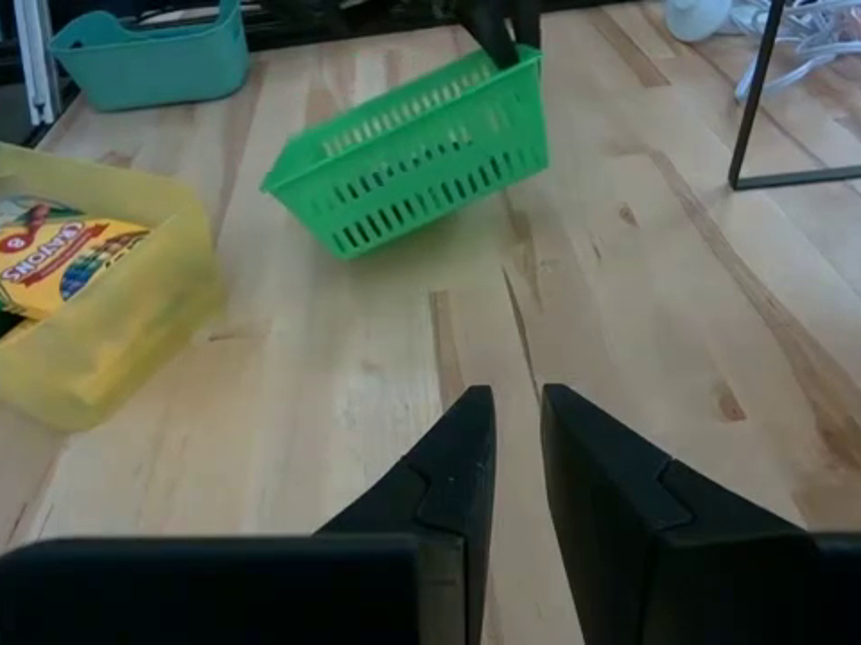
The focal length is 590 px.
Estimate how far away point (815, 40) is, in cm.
44.5
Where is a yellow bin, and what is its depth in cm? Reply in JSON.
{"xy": [63, 368], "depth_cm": 25.7}
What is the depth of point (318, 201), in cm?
29.6
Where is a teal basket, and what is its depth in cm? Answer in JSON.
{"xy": [139, 68], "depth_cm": 49.8}
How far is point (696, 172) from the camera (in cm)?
38.8
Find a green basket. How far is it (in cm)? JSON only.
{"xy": [442, 142], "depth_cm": 29.2}
